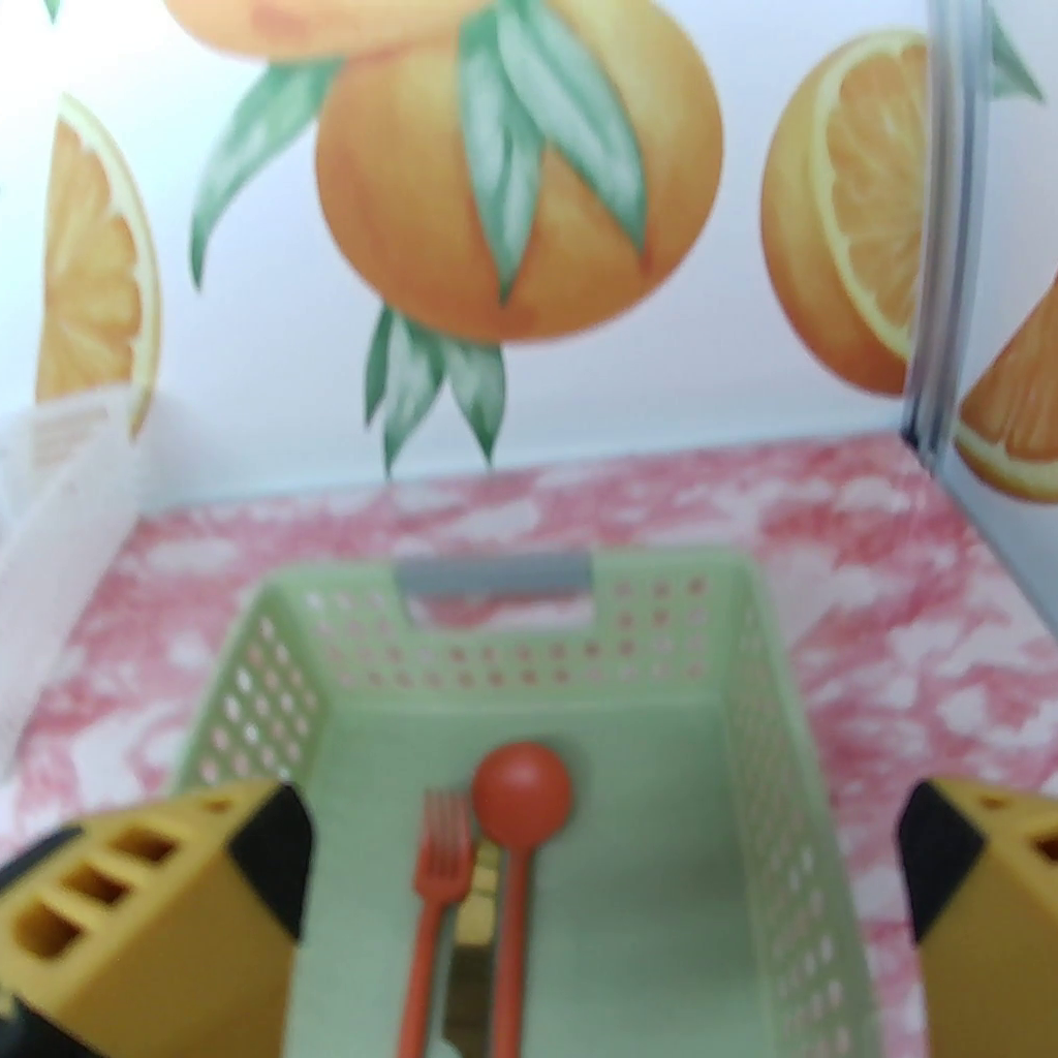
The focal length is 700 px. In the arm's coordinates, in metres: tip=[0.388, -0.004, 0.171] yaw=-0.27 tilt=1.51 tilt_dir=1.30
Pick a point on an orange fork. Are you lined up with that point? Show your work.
Orange fork: pixel (442, 876)
Going straight down, the gripper lands at: (640, 1054)
Gap right in the picture ~ -0.074 m
Gap up in the picture ~ 0.072 m
Picture right, in the arm's axes = (cos(yaw), sin(yaw)) = (cos(-0.27), sin(-0.27)) = (0.964, -0.267)
Picture up, in the arm's axes = (-sin(yaw), cos(yaw)) = (0.267, 0.964)
Move = gap right * picture right + gap up * picture up = -0.074 * (0.964, -0.267) + 0.072 * (0.267, 0.964) = (-0.052, 0.089) m
New position = tip + move = (0.388, -0.004) + (-0.052, 0.089) = (0.336, 0.085) m
Distance to move = sqrt((-0.052)**2 + 0.089**2) = 0.103 m
Lined up (within 0.02 m)? 0.103 >= 0.02, so no
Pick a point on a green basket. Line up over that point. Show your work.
Green basket: pixel (694, 924)
Going straight down, the gripper lands at: (640, 1054)
Gap right in the picture ~ 0.021 m
Gap up in the picture ~ 0.054 m
Picture right, in the arm's axes = (cos(yaw), sin(yaw)) = (cos(-0.27), sin(-0.27)) = (0.964, -0.267)
Picture up, in the arm's axes = (-sin(yaw), cos(yaw)) = (0.267, 0.964)
Move = gap right * picture right + gap up * picture up = 0.021 * (0.964, -0.267) + 0.054 * (0.267, 0.964) = (0.035, 0.046) m
New position = tip + move = (0.388, -0.004) + (0.035, 0.046) = (0.423, 0.042) m
Distance to move = sqrt(0.035**2 + 0.046**2) = 0.058 m
Lined up before moving (within 0.02 m)? 0.058 >= 0.02, so no
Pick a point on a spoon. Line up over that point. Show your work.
Spoon: pixel (520, 784)
Going straight down, the gripper lands at: (640, 1054)
Gap right in the picture ~ -0.043 m
Gap up in the picture ~ 0.108 m
Picture right, in the arm's axes = (cos(yaw), sin(yaw)) = (cos(-0.27), sin(-0.27)) = (0.964, -0.267)
Picture up, in the arm's axes = (-sin(yaw), cos(yaw)) = (0.267, 0.964)
Move = gap right * picture right + gap up * picture up = -0.043 * (0.964, -0.267) + 0.108 * (0.267, 0.964) = (-0.013, 0.116) m
New position = tip + move = (0.388, -0.004) + (-0.013, 0.116) = (0.375, 0.112) m
Distance to move = sqrt((-0.013)**2 + 0.116**2) = 0.117 m
Lined up before moving (within 0.02 m)? 0.117 >= 0.02, so no
